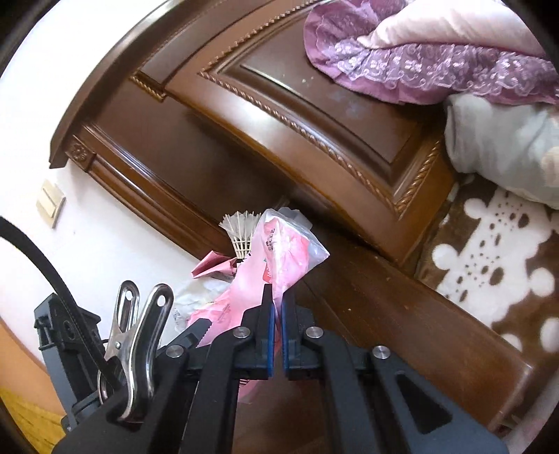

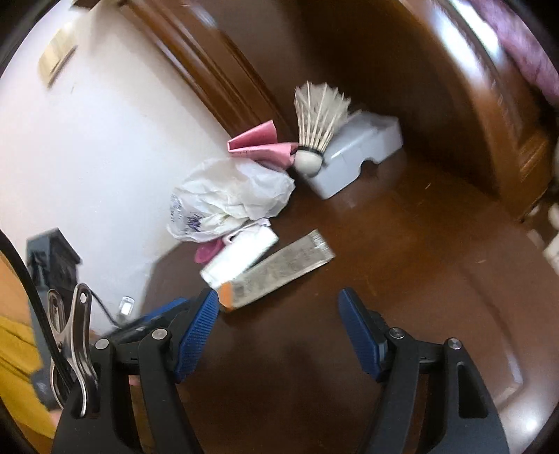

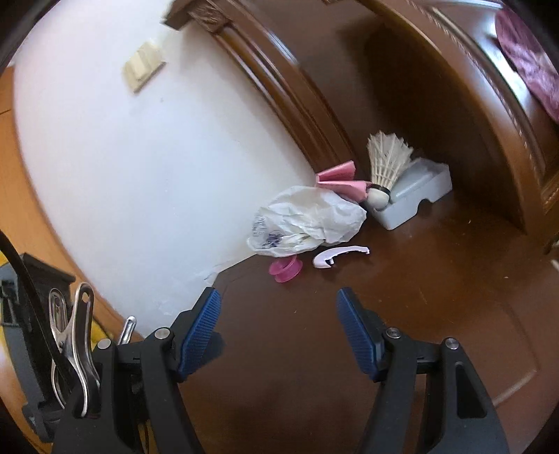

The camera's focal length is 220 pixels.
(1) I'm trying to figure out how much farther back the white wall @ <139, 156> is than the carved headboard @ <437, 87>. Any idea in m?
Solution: About 0.205 m further away.
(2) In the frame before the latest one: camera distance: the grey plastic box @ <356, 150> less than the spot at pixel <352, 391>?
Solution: no
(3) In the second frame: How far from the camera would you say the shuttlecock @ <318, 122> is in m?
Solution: It's roughly 0.179 m from the lens.
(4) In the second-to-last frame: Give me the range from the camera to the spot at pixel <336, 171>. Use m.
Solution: I'd say 0.194 m.
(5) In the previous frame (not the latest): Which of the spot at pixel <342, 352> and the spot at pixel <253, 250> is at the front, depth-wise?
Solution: The spot at pixel <342, 352> is in front.
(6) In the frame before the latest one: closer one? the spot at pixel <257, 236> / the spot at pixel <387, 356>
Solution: The spot at pixel <387, 356>, it seems.
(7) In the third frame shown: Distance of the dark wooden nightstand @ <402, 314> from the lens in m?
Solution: It's about 0.144 m away.
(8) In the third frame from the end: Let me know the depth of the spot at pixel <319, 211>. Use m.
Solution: Around 0.240 m.
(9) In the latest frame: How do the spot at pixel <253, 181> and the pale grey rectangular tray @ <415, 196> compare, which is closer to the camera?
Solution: The pale grey rectangular tray @ <415, 196>, by the look of it.
